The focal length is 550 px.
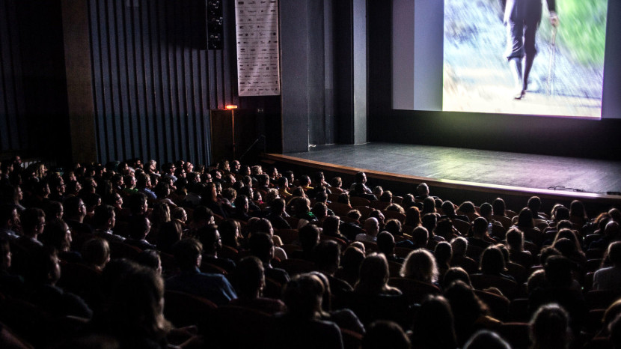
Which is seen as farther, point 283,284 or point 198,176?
point 198,176

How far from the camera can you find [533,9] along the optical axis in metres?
12.4

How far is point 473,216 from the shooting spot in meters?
6.77

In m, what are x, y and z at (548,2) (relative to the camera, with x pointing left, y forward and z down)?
(-5.25, 12.22, -3.78)

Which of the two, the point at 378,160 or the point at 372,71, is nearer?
the point at 378,160

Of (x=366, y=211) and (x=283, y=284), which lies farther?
(x=366, y=211)

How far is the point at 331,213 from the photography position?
627cm

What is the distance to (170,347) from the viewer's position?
88.0 inches

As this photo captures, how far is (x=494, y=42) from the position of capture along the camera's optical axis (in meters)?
13.2

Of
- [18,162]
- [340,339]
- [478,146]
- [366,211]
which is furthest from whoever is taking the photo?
[478,146]

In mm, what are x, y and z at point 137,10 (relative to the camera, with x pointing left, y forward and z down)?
(3877, 12422, -3676)

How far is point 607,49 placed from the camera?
38.9ft

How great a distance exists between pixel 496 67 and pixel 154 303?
12.7 metres

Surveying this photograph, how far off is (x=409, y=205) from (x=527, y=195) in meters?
2.35

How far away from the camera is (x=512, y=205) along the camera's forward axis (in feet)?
29.4

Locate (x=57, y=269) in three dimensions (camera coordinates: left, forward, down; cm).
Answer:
(127, 279, 48)

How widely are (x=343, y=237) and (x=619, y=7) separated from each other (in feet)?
32.5

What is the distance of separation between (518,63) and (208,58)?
7.31 meters

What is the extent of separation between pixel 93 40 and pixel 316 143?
6.39 m

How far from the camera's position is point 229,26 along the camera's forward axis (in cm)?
1352

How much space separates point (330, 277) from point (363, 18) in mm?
13492

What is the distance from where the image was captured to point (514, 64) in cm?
1287

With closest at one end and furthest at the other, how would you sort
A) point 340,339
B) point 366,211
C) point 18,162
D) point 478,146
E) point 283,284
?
1. point 340,339
2. point 283,284
3. point 366,211
4. point 18,162
5. point 478,146
